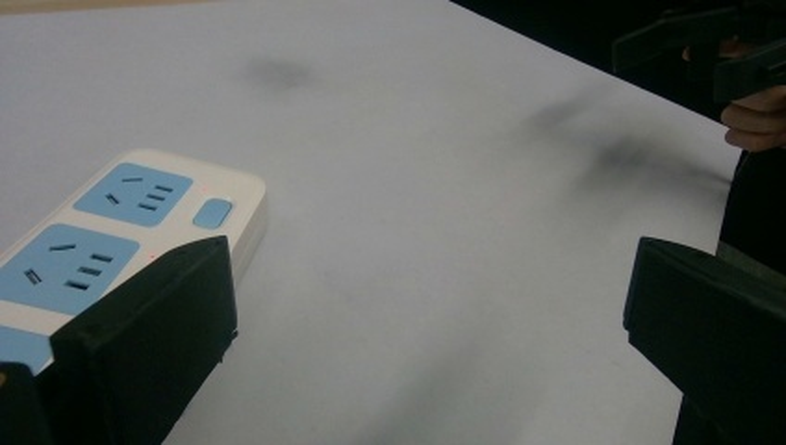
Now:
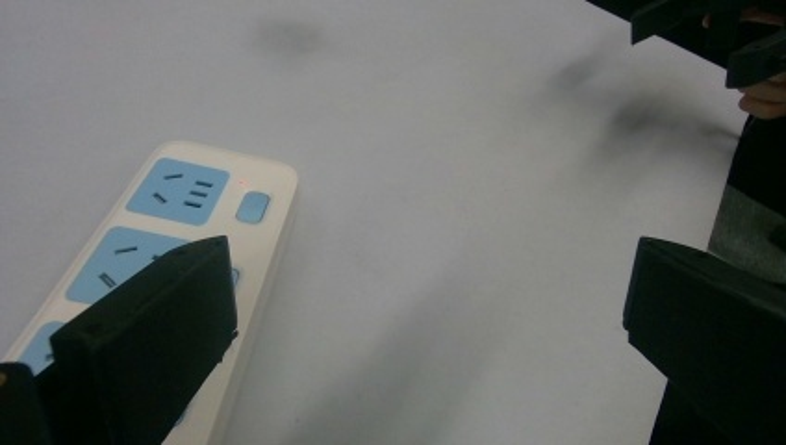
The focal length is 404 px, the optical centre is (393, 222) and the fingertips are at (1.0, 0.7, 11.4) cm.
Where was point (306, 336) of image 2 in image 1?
[261, 358]
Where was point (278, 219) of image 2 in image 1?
[239, 225]
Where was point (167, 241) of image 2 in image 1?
[111, 241]
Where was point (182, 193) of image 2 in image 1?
[138, 196]
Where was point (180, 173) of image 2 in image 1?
[140, 177]
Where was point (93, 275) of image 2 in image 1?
[17, 271]
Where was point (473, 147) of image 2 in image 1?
[454, 176]
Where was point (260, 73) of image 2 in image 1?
[245, 101]
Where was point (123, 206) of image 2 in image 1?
[70, 205]
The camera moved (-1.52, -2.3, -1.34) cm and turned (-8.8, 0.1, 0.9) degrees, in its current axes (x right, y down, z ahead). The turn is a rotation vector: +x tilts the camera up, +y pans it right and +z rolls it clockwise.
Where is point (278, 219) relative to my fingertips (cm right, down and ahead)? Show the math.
Same point in image 1: (239, 225)
Lens distortion: small
Corrected for the turn = (239, 225) rotated by (8.8, -0.1, -0.9) degrees = (236, 165)
Parallax in y = 165 - 219 = -54 px
Pixels from centre = 165 - 222 = -57 px
Depth = (focal length * move down - pixels from centre * move ahead) / parallax = (404 * (-2.3) - (-57) * (-1.34)) / (-54) = (-929.2 - 76.38) / (-54) = -1005.58 / (-54) = 18.6 cm
Right of the camera = (x - centre x) * depth / focal length = (278 - 393) * 18.6 / 404 = -5.3 cm
Down from the camera = (y - centre y) * depth / focal length = (219 - 222) * 18.6 / 404 = -0.1 cm
From the fingertips = (right, down, depth) - fingertips = (-5.3, -0.1, 18.6) - (1.0, 0.7, 11.4) = (-6.3, -0.8, 7.2) cm
If I closed now, would that point be between the fingertips? no
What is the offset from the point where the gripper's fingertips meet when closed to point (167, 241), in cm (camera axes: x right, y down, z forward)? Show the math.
Same point in image 1: (111, 241)
Lens distortion: small
Corrected for the turn = (111, 241) rotated by (8.8, -0.1, -0.9) degrees = (109, 183)
Parallax in x = 109 - 167 = -58 px
Pixels from centre = 109 - 393 = -284 px
Depth = (focal length * move right - pixels from centre * move ahead) / parallax = (404 * (-1.52) - (-284) * (-1.34)) / (-58) = (-614.08 - 380.56) / (-58) = -994.64 / (-58) = 17.1 cm
Right of the camera = (x - centre x) * depth / focal length = (167 - 393) * 17.1 / 404 = -9.6 cm
Down from the camera = (y - centre y) * depth / focal length = (241 - 222) * 17.1 / 404 = 0.8 cm
From the fingertips = (right, down, depth) - fingertips = (-9.6, 0.8, 17.1) - (1.0, 0.7, 11.4) = (-10.6, 0.1, 5.7) cm
If I closed now, would that point be between the fingertips? no
